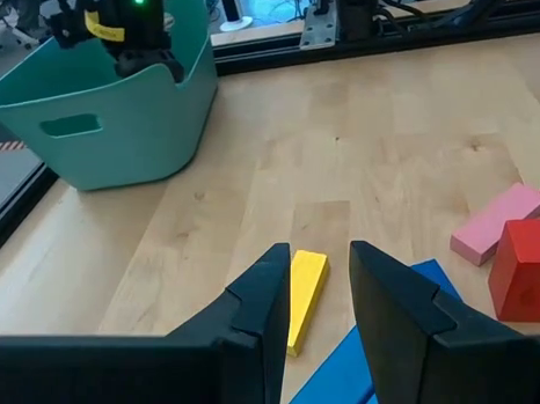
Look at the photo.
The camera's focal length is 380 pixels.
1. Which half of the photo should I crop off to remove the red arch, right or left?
right
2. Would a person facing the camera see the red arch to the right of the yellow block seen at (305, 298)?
no
